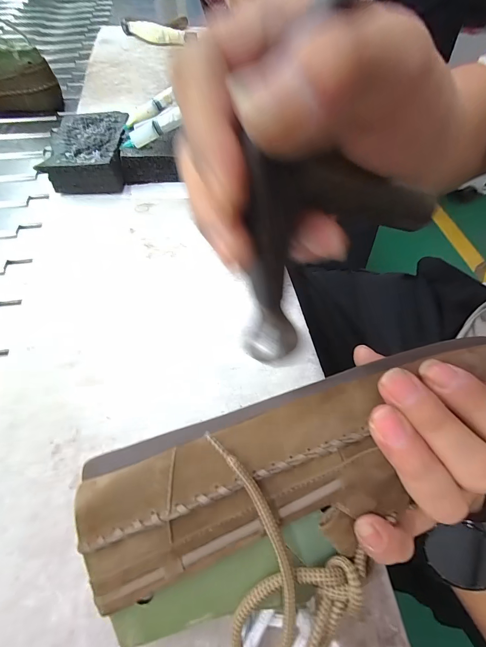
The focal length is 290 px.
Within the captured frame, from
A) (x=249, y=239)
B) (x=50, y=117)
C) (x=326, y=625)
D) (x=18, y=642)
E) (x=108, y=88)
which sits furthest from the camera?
(x=50, y=117)

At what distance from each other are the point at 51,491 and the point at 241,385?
14.3 centimetres

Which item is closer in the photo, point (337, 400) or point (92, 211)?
point (337, 400)

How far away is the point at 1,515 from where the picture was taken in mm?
180

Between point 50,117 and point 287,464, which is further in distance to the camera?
point 50,117

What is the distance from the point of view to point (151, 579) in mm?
131

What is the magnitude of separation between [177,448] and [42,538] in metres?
0.115

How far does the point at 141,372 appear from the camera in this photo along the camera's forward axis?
23.3 cm

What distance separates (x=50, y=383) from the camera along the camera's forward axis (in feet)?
0.725

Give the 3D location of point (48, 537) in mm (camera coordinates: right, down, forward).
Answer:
(-116, 128, 174)

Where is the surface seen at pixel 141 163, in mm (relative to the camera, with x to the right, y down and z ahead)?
(-118, -187, 337)

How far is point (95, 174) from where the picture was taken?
32.4cm

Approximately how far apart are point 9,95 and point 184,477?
2.444 ft

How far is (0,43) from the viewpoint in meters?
0.492

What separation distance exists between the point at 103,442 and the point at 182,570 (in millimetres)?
105

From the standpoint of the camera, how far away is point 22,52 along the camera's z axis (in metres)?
0.496

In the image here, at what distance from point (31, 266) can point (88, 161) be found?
0.144 m

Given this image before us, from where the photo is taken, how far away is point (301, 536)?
5.41 inches

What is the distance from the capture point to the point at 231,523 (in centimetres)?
13.4

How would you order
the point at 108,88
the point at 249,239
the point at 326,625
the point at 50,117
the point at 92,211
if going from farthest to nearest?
the point at 50,117, the point at 108,88, the point at 92,211, the point at 326,625, the point at 249,239

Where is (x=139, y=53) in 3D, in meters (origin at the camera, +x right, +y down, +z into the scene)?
(-0.210, -0.550, 0.591)

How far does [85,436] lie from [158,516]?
4.14 inches

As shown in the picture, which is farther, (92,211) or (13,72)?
(13,72)
